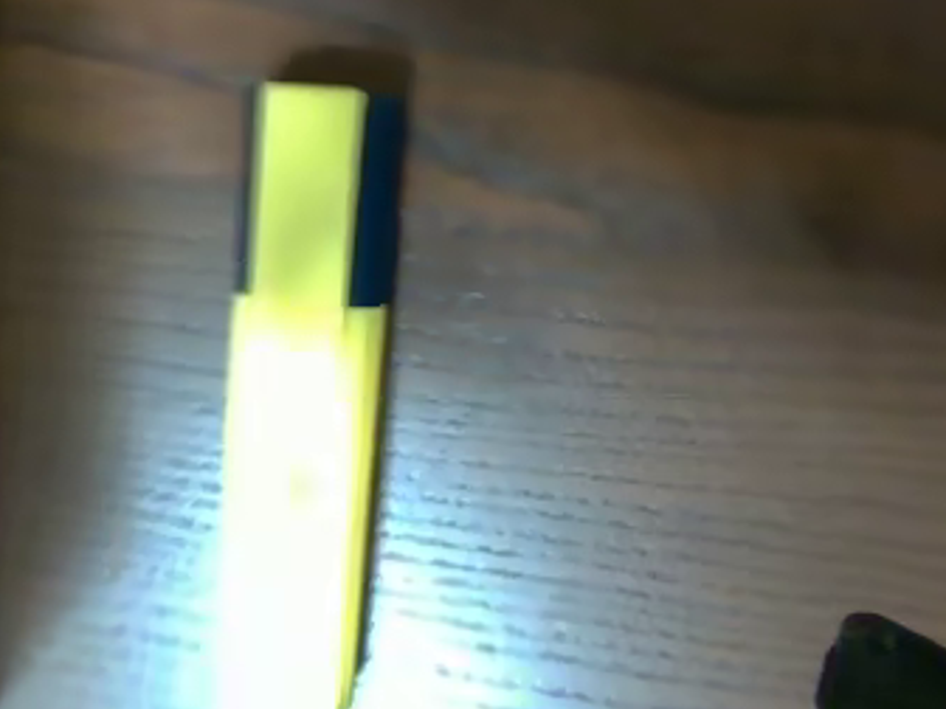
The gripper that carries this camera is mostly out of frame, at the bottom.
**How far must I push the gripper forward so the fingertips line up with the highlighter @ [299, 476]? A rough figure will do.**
approximately 57 millimeters

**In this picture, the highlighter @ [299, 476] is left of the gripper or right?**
left

